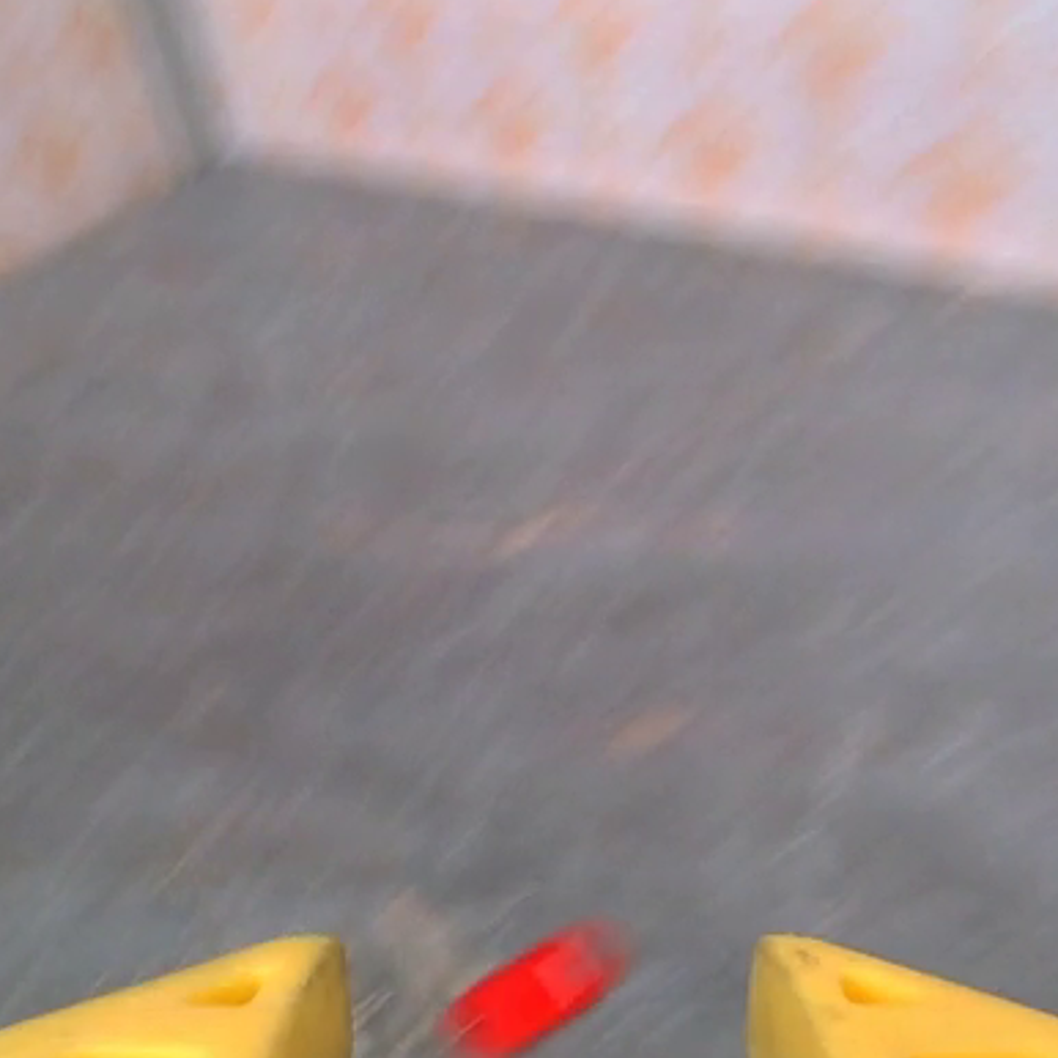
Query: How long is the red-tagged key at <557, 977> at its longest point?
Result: About 0.051 meters.
